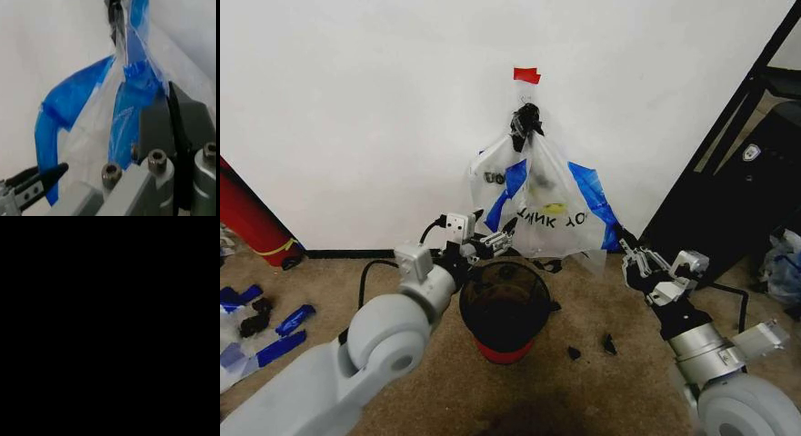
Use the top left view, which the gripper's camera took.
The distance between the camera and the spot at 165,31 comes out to 42.5 centimetres.
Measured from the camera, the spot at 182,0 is 39.4 centimetres away.
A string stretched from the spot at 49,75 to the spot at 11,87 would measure 14.3 centimetres.
